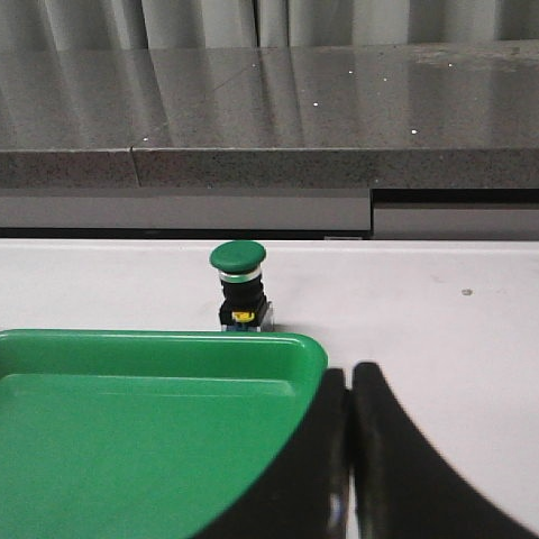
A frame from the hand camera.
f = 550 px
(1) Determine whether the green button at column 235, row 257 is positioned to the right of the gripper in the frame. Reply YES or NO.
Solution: NO
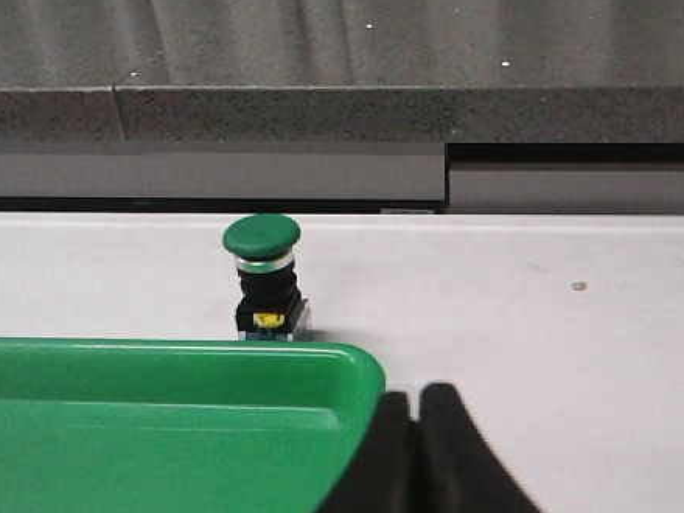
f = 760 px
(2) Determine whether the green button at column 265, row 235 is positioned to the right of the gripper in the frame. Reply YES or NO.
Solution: NO
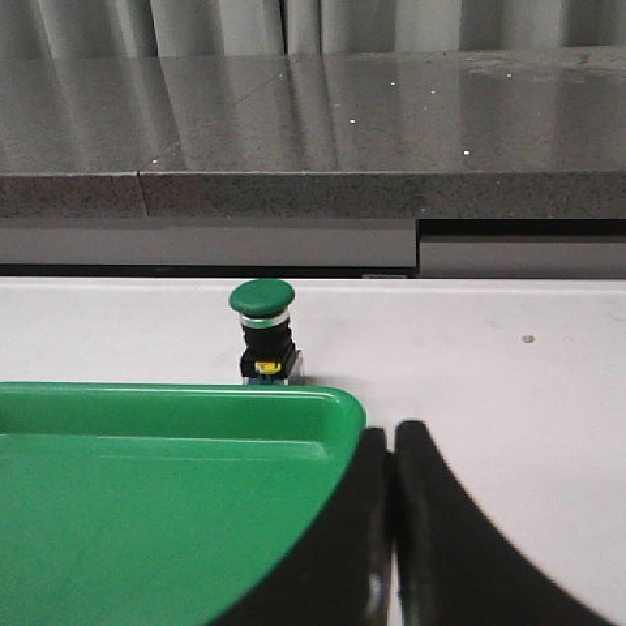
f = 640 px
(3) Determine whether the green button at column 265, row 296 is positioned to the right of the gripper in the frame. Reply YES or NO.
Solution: NO
